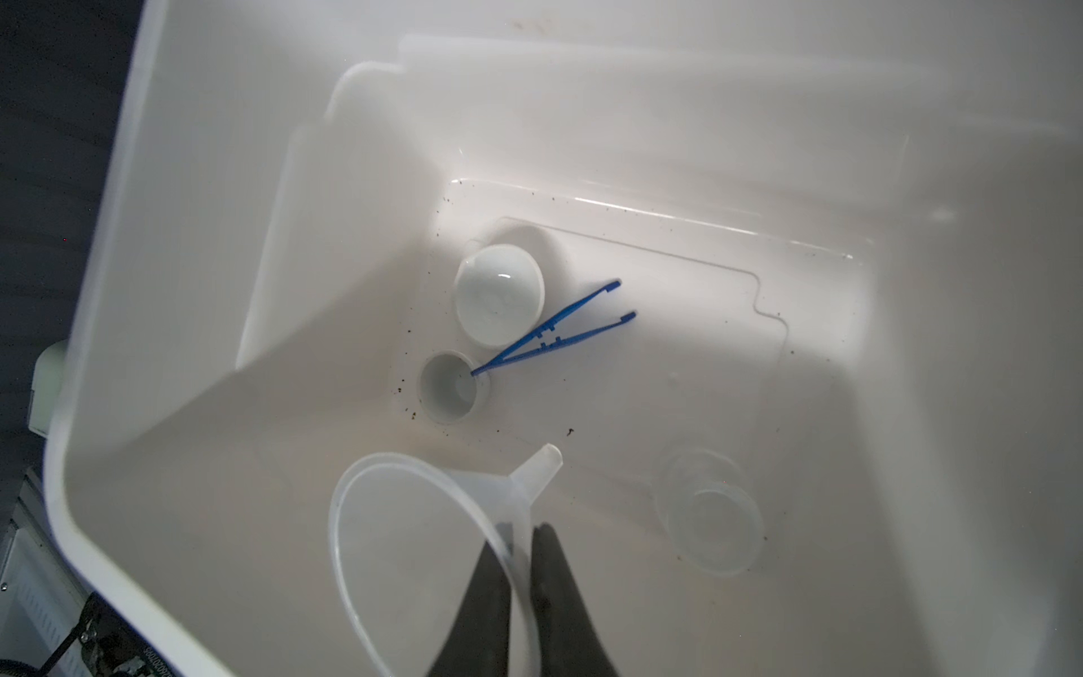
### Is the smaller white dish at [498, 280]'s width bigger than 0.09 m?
no

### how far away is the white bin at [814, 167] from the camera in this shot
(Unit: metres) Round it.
Roughly 0.16 m from the viewpoint.

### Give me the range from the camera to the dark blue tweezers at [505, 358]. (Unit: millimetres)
Around 262 mm.

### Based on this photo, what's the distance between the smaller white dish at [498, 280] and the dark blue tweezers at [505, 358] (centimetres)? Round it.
roughly 5 cm

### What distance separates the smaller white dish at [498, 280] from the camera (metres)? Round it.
Looks like 0.25 m.

